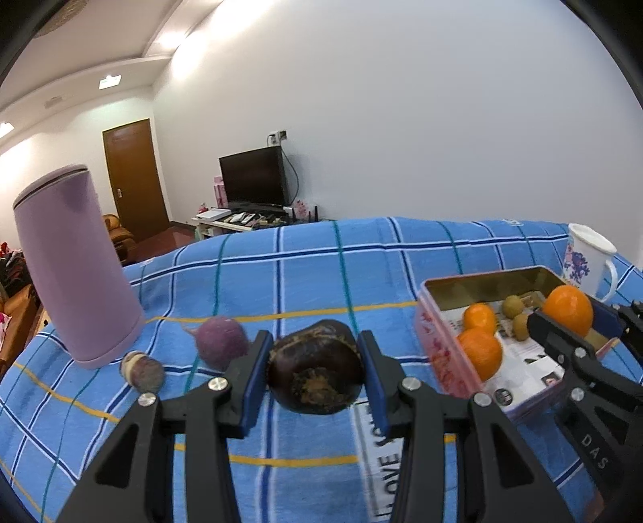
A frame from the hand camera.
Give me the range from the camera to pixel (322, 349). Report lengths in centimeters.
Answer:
About 9.3 cm
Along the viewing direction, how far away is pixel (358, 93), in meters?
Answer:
About 1.111 m
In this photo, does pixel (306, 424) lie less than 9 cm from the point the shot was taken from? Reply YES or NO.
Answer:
NO
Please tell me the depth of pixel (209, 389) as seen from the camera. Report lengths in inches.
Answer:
About 2.8 in
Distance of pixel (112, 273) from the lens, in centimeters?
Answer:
About 22.4 cm
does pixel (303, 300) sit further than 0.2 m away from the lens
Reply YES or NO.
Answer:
YES
